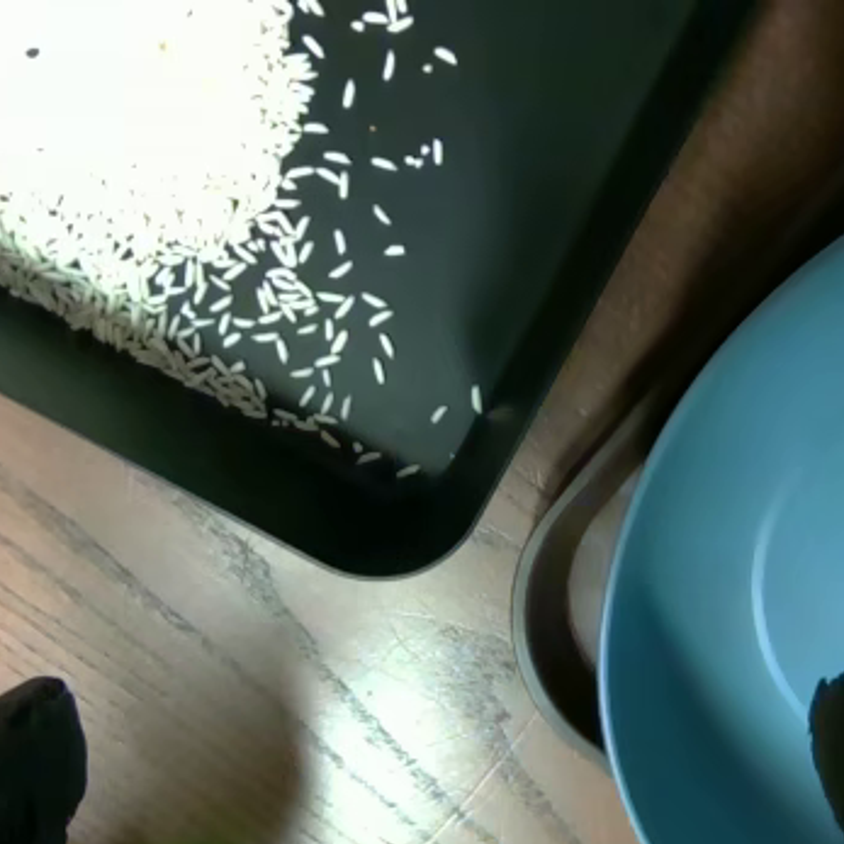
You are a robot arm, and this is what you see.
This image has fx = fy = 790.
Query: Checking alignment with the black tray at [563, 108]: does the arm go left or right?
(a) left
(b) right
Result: (b)
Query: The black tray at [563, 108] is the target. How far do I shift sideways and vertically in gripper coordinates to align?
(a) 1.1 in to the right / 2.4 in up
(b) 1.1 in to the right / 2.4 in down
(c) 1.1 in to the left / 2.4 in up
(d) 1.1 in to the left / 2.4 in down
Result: (a)
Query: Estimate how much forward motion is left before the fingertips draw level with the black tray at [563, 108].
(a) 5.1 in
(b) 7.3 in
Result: (a)
